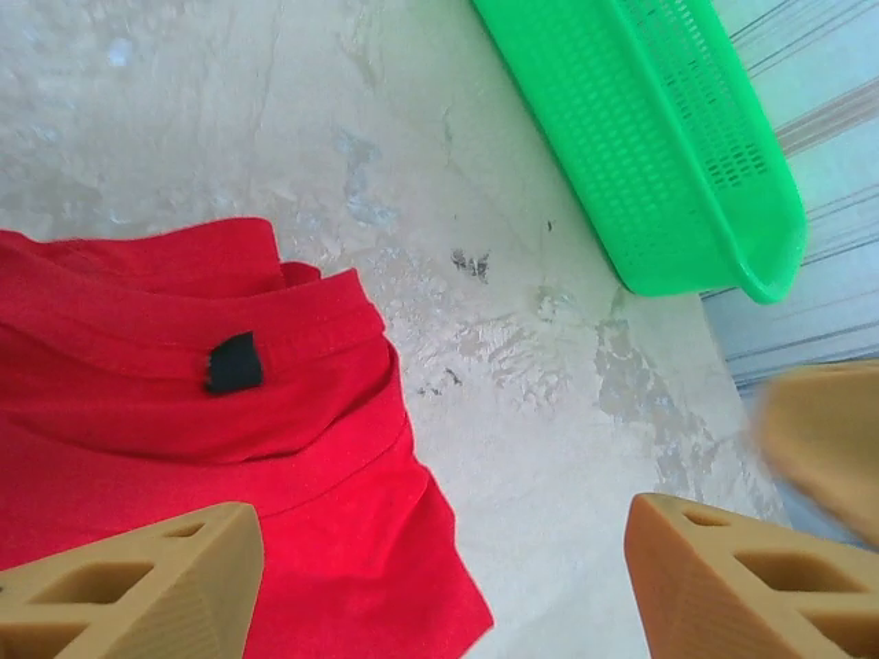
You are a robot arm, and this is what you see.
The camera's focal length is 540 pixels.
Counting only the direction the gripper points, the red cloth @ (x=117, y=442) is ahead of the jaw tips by 2 inches.
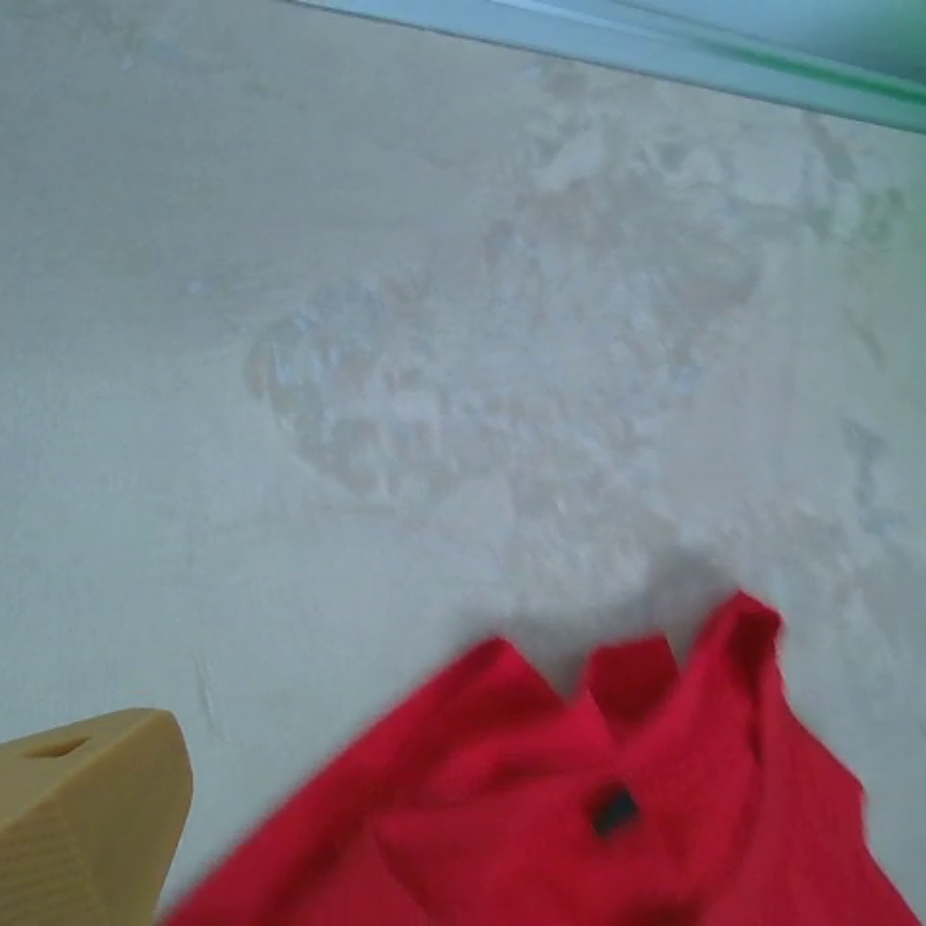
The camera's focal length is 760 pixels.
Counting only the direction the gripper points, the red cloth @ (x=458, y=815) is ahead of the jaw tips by 3 inches.
